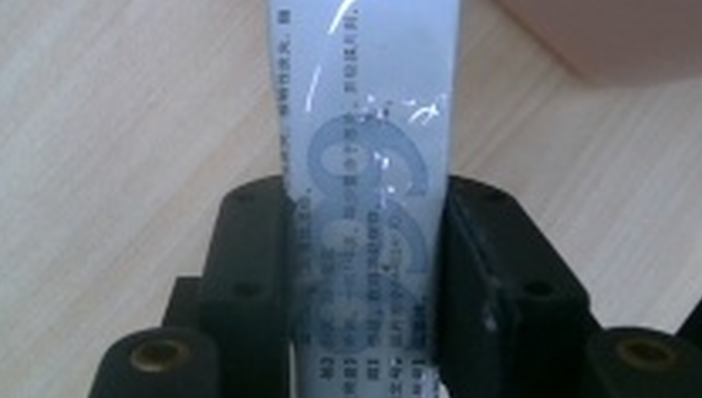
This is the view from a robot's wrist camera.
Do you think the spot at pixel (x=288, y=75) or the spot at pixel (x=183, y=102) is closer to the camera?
spot at pixel (x=288, y=75)
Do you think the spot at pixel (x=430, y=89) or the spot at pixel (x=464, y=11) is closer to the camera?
spot at pixel (x=430, y=89)
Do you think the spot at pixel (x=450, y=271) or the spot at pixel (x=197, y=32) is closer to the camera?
spot at pixel (x=450, y=271)
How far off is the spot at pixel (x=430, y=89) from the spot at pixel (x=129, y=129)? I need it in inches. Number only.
4.9
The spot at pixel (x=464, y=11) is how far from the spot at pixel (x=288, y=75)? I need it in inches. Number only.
5.5
